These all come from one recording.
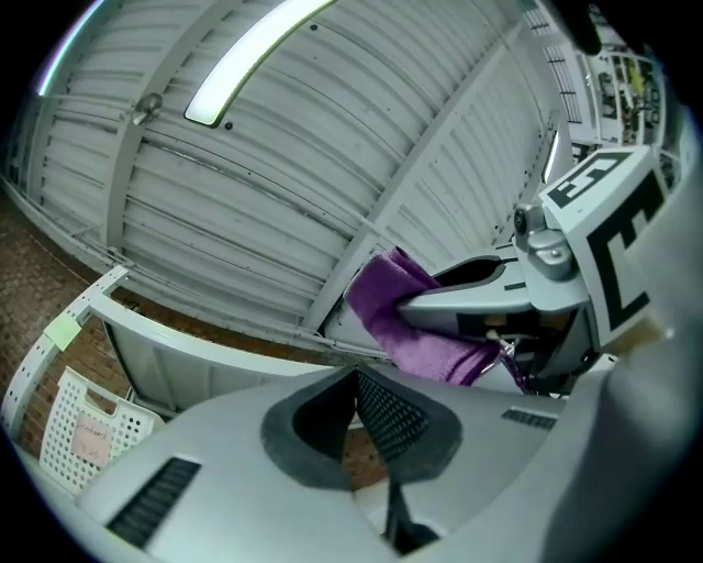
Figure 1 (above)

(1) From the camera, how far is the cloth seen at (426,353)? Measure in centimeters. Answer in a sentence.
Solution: The cloth seen at (426,353) has a depth from the camera of 12.1 cm.
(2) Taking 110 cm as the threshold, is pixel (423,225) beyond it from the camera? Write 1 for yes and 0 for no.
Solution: 1
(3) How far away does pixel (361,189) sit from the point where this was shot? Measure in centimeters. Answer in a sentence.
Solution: From the viewpoint of this photo, pixel (361,189) is 118.0 cm away.
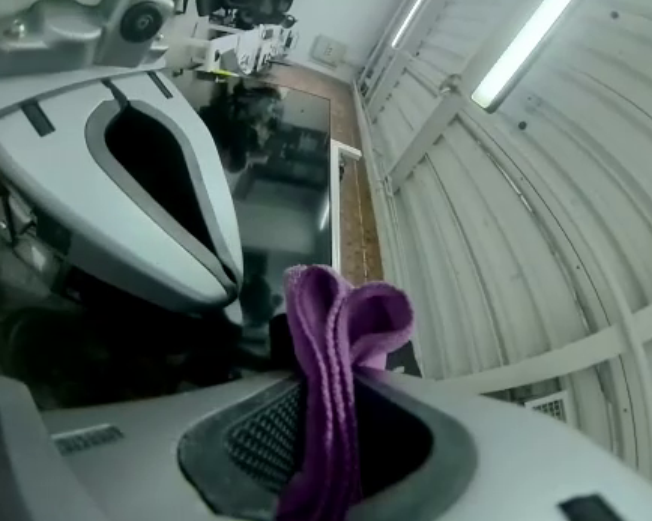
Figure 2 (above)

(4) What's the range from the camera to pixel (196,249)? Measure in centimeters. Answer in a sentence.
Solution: Pixel (196,249) sits 7.4 cm from the camera.
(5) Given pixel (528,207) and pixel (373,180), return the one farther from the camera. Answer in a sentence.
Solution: Of pixel (528,207) and pixel (373,180), the more distant from the viewpoint is pixel (373,180).
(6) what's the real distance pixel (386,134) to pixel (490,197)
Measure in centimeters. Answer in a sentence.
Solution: A string stretched from pixel (386,134) to pixel (490,197) would measure 217.8 cm.
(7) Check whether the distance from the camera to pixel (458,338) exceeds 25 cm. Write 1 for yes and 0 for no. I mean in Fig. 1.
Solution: 0
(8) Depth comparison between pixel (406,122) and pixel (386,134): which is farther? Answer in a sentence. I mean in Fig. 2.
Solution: From the camera's viewpoint, the farther of pixel (406,122) and pixel (386,134) is pixel (386,134).
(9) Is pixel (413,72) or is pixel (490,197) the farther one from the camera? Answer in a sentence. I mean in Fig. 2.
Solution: Between pixel (413,72) and pixel (490,197), the one lying at greater depth is pixel (413,72).
